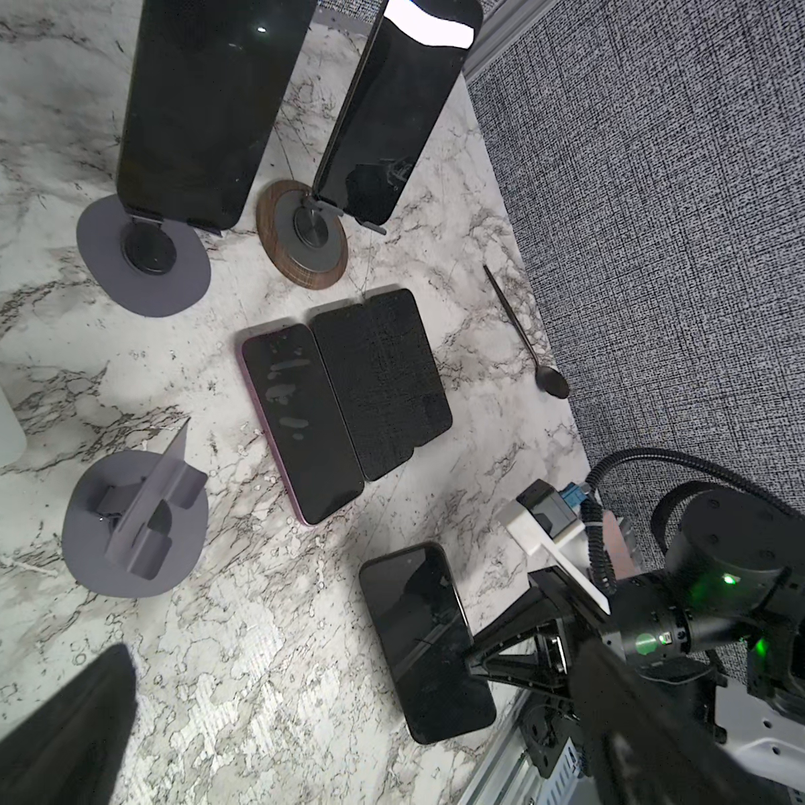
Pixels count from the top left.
**Question:** Left of the end effector or right of it, where's the dark phone @ <425, 31>? Format: JSON
**Answer:** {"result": "right"}

**Question:** how much further does the gripper need to advance to be level with the phone stand @ <153, 555>
Measure in millimeters. Format: JSON
**Answer:** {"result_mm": 117}

**Question:** image from the wrist: is it up or down to get on the dark phone @ <425, 31>
Format: JSON
**Answer:** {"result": "up"}

**Question:** How big is the sideways gap from the hand to the phone stand @ <153, 555>, and which way? Measure in millimeters. Format: JSON Positive means right.
**Answer:** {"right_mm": -101}

**Question:** how far forward along the gripper's pointing direction is the dark phone @ <425, 31> relative to the finger tips
Measure in millimeters. Format: JSON
**Answer:** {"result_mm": 300}

